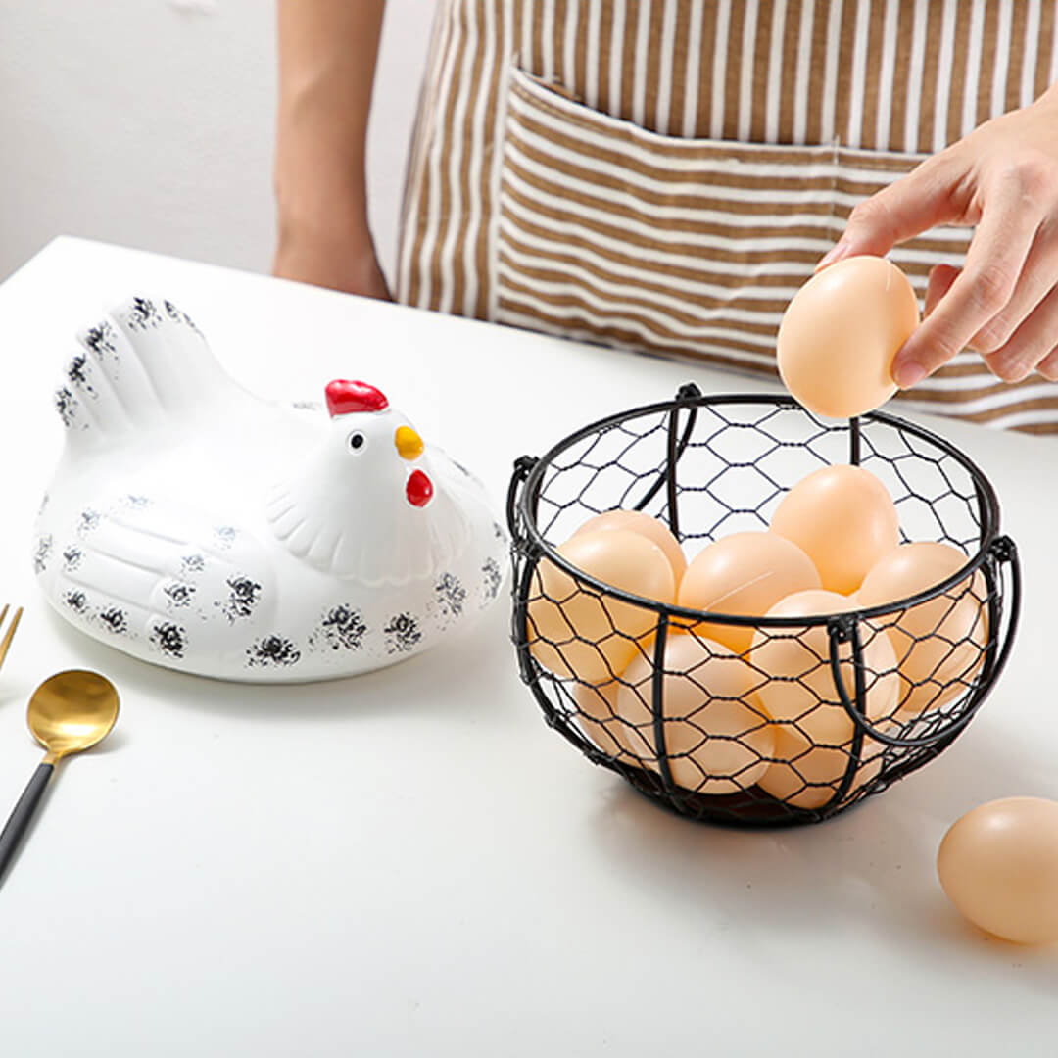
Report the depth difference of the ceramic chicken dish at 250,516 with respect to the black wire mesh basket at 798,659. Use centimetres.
Taking the black wire mesh basket at 798,659 as the reference, the ceramic chicken dish at 250,516 is farther away by 12.4 cm.

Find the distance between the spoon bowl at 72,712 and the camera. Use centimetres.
The distance from the camera to the spoon bowl at 72,712 is 82.6 cm.

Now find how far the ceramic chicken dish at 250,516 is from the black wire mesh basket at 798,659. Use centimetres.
The black wire mesh basket at 798,659 and the ceramic chicken dish at 250,516 are 24.1 cm apart.

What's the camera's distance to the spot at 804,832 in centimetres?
Relative to the camera, the spot at 804,832 sits at a depth of 78.3 cm.

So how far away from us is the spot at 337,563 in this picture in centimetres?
The spot at 337,563 has a depth from the camera of 83.2 cm.

